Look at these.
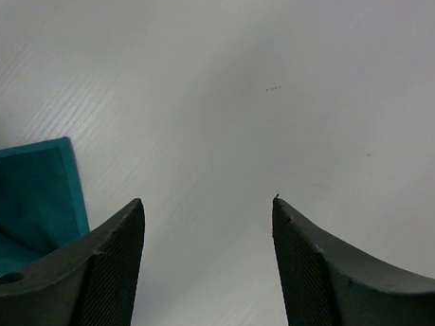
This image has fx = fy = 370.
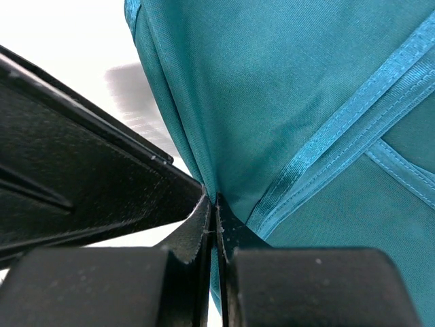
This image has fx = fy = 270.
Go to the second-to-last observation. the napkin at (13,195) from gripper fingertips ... 254 millimeters
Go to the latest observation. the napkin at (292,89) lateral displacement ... 39 millimeters to the right
